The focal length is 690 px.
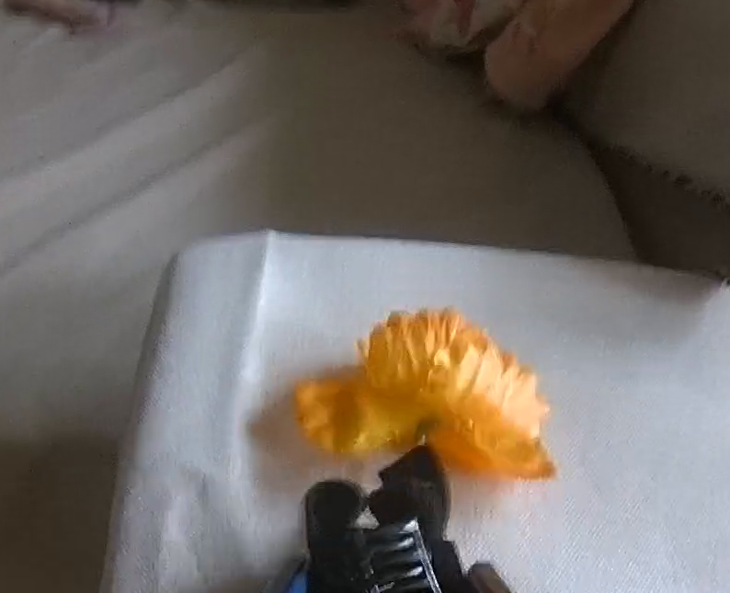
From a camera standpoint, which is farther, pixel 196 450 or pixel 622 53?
pixel 622 53

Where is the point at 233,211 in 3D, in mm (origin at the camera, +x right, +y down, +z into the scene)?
(-74, -50, 389)

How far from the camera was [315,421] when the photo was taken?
185 mm

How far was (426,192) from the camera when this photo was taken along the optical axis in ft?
1.398

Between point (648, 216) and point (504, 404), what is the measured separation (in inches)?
11.10

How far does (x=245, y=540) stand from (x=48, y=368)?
191 millimetres

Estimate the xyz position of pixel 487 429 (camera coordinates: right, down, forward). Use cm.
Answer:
(3.3, 3.6, 18.3)

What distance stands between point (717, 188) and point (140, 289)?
1.016 feet

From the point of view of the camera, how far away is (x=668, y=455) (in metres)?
0.207

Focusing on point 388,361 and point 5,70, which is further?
point 5,70

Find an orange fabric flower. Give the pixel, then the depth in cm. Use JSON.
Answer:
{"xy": [430, 394], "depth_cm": 18.3}

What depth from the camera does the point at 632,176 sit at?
0.446 m

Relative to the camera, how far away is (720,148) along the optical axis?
1.113 feet

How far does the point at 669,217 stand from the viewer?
1.264 ft

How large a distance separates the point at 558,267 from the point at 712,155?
15.8 cm

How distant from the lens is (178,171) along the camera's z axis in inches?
16.25

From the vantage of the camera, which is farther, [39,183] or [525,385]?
[39,183]

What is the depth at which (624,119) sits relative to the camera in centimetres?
46.1

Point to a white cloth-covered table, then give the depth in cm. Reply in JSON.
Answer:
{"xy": [706, 450], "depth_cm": 21.0}
